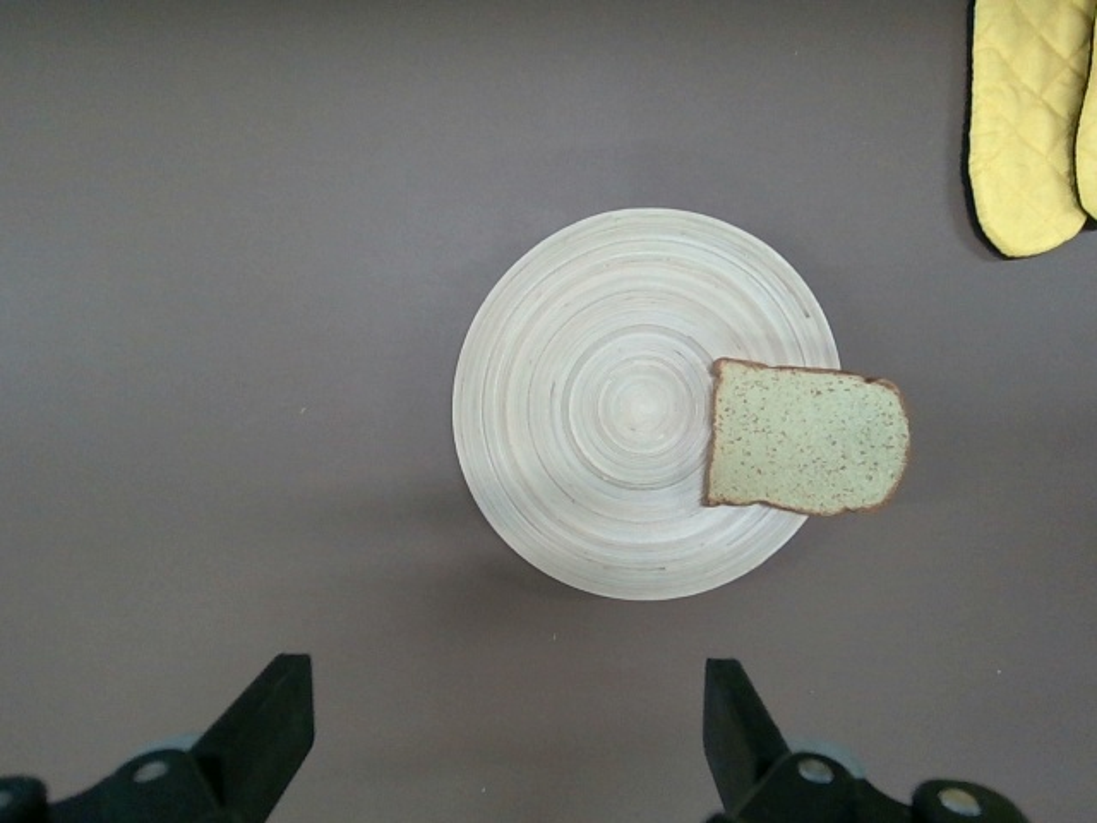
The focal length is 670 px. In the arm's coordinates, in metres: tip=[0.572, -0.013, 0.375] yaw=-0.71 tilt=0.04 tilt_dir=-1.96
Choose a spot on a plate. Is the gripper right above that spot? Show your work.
Plate: pixel (592, 347)
Where the gripper would land: (535, 438)
Offset right in the picture: about 0.047 m
Offset up in the picture: about 0.071 m
Picture right, in the arm's axes = (cos(yaw), sin(yaw)) = (cos(-0.71), sin(-0.71)) = (0.758, -0.652)
Picture up, in the arm's axes = (-sin(yaw), cos(yaw)) = (0.652, 0.758)
Move = offset right * picture right + offset up * picture up = 0.047 * (0.758, -0.652) + 0.071 * (0.652, 0.758) = (0.082, 0.023) m
Target = tip + move = (0.572, -0.013) + (0.082, 0.023) = (0.654, 0.010) m
Length of the move = sqrt(0.082^2 + 0.023^2) = 0.085 m
Lined up (within 0.02 m)? 0.085 >= 0.02, so no
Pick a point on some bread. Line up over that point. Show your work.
Bread: pixel (809, 441)
Where the gripper would land: (535, 438)
Offset right in the picture: about 0.206 m
Offset up in the picture: about -0.001 m
Picture right, in the arm's axes = (cos(yaw), sin(yaw)) = (cos(-0.71), sin(-0.71)) = (0.758, -0.652)
Picture up, in the arm's axes = (-sin(yaw), cos(yaw)) = (0.652, 0.758)
Move = offset right * picture right + offset up * picture up = 0.206 * (0.758, -0.652) + (-0.001) * (0.652, 0.758) = (0.155, -0.135) m
Target = tip + move = (0.572, -0.013) + (0.155, -0.135) = (0.727, -0.148) m
Length of the move = sqrt(0.155^2 + (-0.135)^2) = 0.206 m
Already lined up (within 0.02 m)? 0.206 >= 0.02, so no
